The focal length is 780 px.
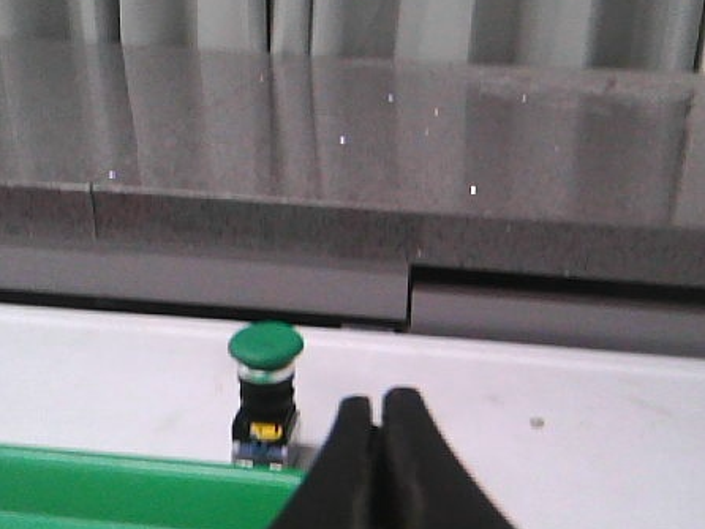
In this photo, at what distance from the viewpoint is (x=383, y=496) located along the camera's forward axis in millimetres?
89

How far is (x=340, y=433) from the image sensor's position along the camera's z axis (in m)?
0.099

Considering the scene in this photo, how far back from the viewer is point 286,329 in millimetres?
411

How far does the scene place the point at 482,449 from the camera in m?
0.445

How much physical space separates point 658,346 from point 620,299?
0.142 feet

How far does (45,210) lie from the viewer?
553 millimetres

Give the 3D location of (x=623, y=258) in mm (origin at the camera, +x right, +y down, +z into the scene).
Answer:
(178, -4, 508)

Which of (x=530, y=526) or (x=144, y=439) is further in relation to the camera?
(x=144, y=439)

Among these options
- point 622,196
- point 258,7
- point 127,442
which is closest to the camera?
point 127,442

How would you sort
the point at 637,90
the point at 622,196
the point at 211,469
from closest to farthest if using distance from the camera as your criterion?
the point at 211,469
the point at 622,196
the point at 637,90

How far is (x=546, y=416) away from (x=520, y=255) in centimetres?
10.7

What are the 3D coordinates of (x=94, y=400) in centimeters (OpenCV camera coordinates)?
(-15.8, 8.3, 48.6)

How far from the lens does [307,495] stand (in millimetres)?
85

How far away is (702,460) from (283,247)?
292 millimetres

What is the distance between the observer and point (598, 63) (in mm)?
1029

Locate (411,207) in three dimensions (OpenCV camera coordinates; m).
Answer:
(0.040, -0.039, 0.524)

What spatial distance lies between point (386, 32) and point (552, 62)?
0.751ft

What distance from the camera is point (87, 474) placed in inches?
15.27

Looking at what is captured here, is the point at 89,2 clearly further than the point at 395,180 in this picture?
Yes

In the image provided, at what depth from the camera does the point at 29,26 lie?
1.072m

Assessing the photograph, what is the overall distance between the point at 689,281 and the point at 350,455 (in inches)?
18.53

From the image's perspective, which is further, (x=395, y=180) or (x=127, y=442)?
(x=395, y=180)

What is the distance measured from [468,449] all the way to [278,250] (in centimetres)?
19.1
